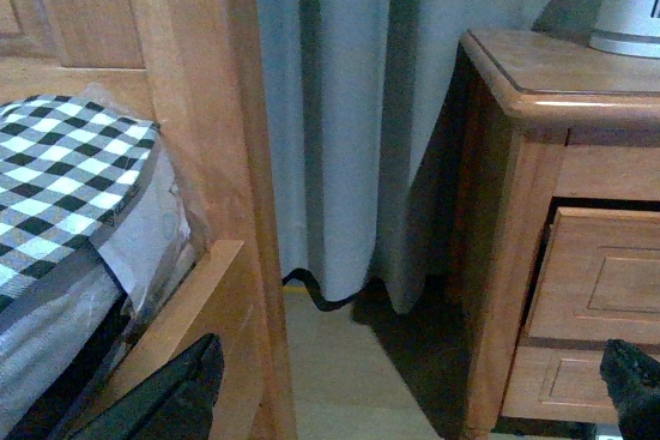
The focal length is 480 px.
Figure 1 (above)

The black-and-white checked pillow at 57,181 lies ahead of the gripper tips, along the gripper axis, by 0.15 m.
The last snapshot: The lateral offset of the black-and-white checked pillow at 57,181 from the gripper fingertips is 0.17 m to the left.
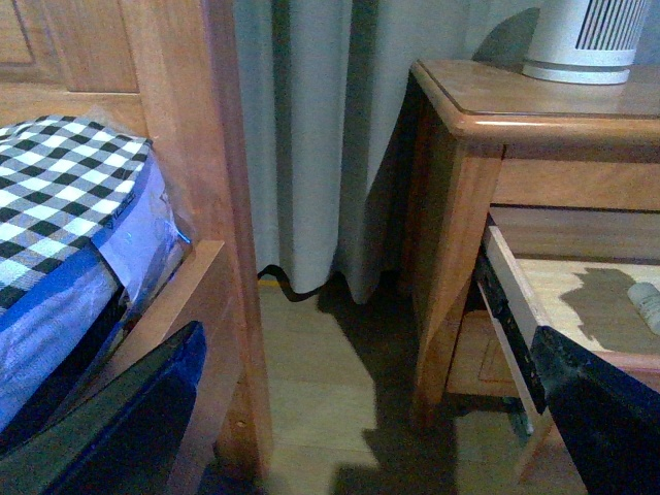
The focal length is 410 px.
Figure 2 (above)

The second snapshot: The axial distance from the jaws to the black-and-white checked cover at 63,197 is 0.15 m.
